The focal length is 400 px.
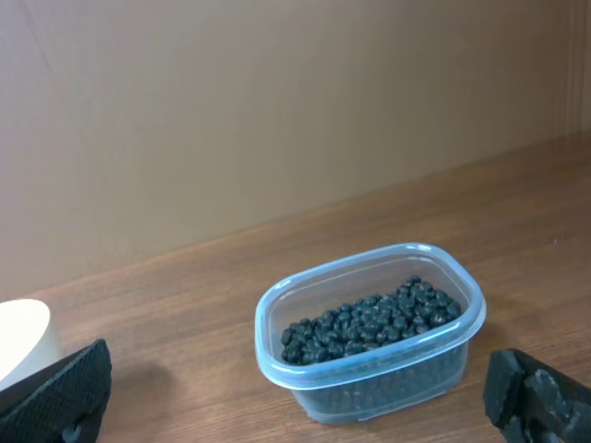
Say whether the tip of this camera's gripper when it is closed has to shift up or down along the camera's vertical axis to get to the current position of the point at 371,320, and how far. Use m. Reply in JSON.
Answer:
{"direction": "down", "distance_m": 0.040}

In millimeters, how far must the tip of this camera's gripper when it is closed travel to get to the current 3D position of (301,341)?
228

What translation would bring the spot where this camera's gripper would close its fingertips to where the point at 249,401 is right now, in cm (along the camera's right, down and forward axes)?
(-4.0, 11.4, 23.5)

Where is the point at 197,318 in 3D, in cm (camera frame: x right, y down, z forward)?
(-11.1, 11.0, 45.7)

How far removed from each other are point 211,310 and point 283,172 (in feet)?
0.801

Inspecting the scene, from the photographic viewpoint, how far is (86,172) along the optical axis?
58.1 centimetres

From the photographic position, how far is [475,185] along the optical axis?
0.562m

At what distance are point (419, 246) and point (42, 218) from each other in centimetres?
55.3

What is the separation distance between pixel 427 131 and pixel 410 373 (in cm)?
44.3

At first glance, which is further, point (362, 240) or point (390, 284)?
point (362, 240)

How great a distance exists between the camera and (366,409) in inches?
10.67

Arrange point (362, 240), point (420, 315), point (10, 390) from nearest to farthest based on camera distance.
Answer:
point (10, 390), point (420, 315), point (362, 240)

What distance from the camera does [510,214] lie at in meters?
0.472

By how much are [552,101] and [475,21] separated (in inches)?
7.24

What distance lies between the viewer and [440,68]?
569 millimetres

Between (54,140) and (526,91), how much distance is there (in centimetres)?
69.3

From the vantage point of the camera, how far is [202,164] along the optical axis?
23.33 inches

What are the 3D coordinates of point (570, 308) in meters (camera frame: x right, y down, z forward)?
(0.229, 0.072, 0.323)

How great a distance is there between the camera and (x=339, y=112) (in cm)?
58.1

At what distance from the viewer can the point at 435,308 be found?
0.297 meters

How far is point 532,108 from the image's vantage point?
0.609 m

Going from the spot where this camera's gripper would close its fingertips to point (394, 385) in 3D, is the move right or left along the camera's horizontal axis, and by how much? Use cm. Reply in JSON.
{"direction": "right", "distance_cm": 6.3}

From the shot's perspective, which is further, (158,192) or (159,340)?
(158,192)

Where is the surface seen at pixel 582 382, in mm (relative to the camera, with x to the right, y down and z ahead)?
(196, 109, 264)

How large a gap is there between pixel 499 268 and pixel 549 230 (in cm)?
8.6

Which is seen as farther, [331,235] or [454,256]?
[331,235]

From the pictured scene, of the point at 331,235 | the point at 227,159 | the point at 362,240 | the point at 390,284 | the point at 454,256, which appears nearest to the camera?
the point at 390,284
